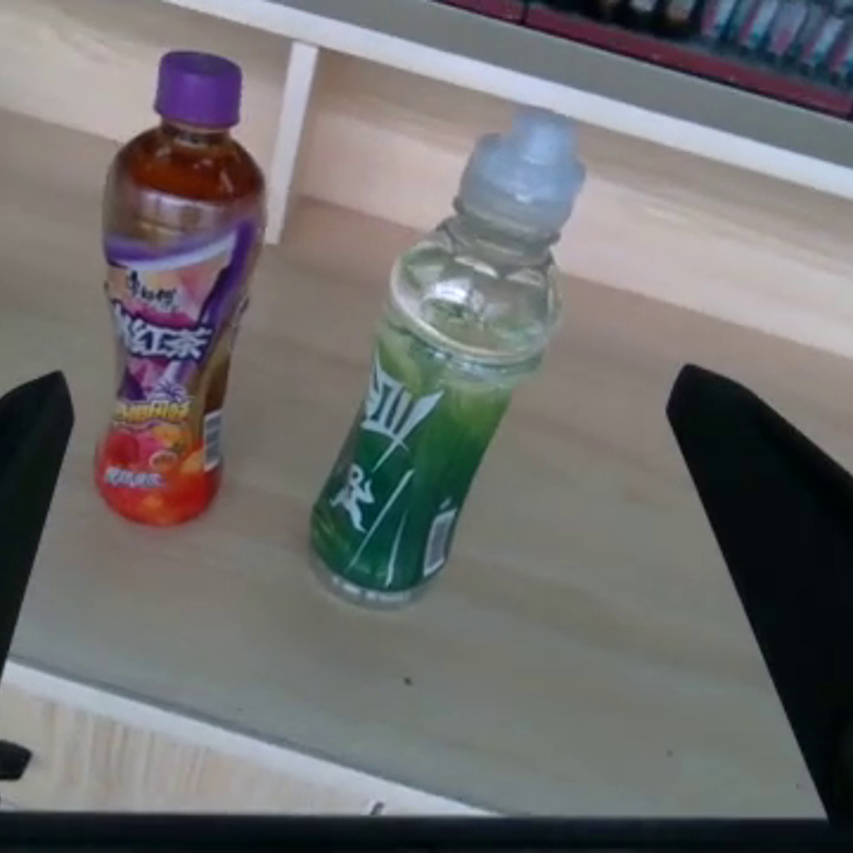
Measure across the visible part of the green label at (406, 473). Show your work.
True size ≈ 5.7 cm
Edges: (342, 448), (465, 496)
Apparent size = sqrt((465 - 342)^2 + (496 - 448)^2) = 132 px
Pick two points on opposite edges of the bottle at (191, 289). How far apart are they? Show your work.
True size ≈ 5.4 cm
Edges: (104, 286), (244, 291)
Apparent size = sqrt((244 - 104)^2 + (291 - 286)^2) = 140 px
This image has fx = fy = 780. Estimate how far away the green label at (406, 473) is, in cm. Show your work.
Depth = focal length * true size / apparent size = 780 * 5.7 / 132 = 33.7 cm
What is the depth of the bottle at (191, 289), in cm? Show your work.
Depth = focal length * true size / apparent size = 780 * 5.4 / 140 = 30.1 cm
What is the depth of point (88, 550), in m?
0.386
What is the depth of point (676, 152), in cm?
61.2
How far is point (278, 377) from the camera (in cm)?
51.3
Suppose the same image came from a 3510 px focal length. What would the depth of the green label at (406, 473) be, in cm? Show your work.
Depth = focal length * true size / apparent size = 3510 * 5.7 / 132 = 151.6 cm
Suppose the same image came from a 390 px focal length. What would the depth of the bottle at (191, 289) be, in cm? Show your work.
Depth = focal length * true size / apparent size = 390 * 5.4 / 140 = 15.0 cm
